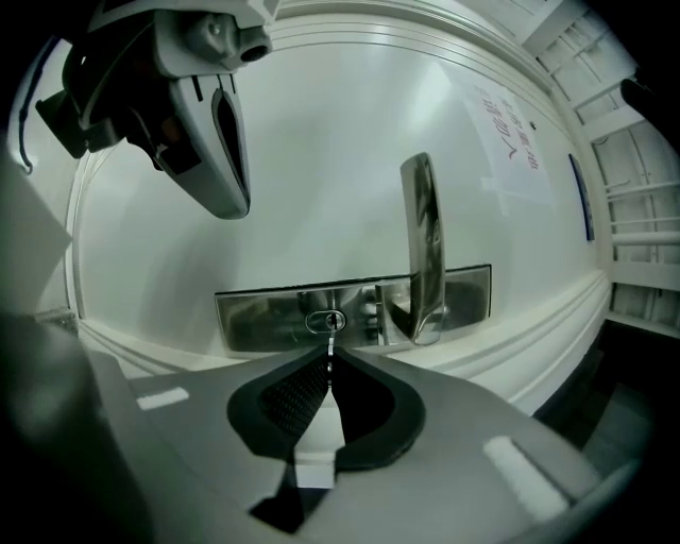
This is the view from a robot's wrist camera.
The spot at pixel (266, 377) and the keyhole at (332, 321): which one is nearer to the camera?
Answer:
the spot at pixel (266, 377)
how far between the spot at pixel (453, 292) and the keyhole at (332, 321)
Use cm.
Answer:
13.1 cm
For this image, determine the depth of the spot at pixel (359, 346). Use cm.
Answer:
14.9 cm
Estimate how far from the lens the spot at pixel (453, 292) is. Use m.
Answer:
0.150 m
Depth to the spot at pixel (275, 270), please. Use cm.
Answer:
15.7 cm
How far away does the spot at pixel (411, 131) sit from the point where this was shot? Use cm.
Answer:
15.0 cm
